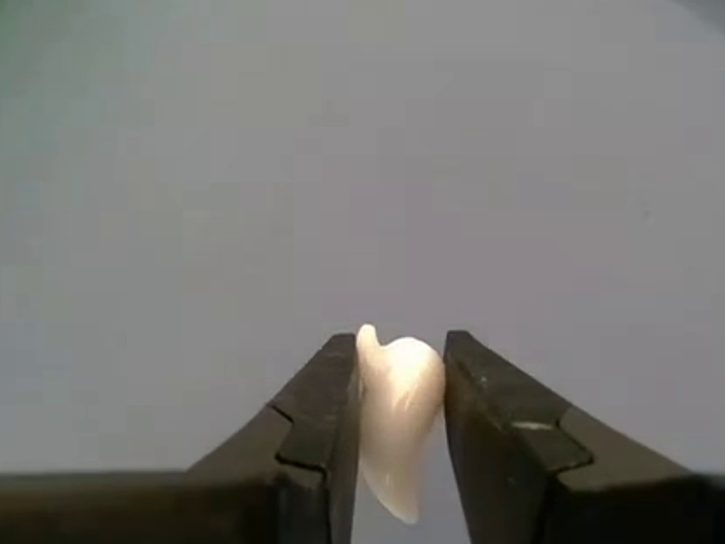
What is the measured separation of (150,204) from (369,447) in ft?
0.417

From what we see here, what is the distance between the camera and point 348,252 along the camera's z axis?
0.182m

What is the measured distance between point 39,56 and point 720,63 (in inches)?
9.79

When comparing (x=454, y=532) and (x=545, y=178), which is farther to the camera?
(x=545, y=178)

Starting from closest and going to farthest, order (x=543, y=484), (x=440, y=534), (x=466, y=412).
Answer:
(x=543, y=484) < (x=466, y=412) < (x=440, y=534)

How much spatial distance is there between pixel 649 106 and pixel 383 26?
0.321 feet

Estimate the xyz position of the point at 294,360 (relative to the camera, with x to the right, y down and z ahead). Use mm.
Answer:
(-21, 27, 171)

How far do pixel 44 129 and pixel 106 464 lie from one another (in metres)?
0.121

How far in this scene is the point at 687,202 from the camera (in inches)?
7.23

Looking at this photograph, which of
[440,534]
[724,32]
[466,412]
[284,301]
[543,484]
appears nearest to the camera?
[543,484]

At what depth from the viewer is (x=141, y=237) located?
18.5 cm

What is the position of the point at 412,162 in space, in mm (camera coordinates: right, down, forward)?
(17, -37, 191)

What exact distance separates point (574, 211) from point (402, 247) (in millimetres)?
57

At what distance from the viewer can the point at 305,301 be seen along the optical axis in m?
0.177

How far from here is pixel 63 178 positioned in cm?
19.3

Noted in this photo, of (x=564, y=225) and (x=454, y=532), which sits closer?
(x=454, y=532)

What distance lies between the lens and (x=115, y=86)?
204 mm

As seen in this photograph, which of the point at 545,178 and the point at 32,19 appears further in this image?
the point at 32,19

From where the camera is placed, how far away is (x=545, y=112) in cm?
19.6

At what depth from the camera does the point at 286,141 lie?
0.195 m

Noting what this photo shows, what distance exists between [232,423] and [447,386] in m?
0.088

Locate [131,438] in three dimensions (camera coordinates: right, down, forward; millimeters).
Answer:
(-69, 49, 165)

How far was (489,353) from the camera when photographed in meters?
0.095
